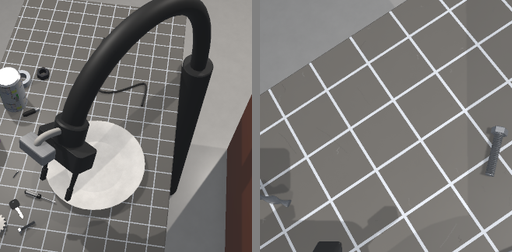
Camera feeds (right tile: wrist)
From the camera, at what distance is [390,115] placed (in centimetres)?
31.9

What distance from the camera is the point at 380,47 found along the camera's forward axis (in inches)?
13.59

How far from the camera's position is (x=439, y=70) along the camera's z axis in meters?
0.322

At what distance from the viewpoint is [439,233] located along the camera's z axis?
0.900ft

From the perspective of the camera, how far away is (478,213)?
0.271 meters

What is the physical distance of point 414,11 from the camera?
13.73 inches

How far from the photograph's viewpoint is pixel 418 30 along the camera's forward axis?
13.41 inches

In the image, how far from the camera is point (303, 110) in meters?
0.343
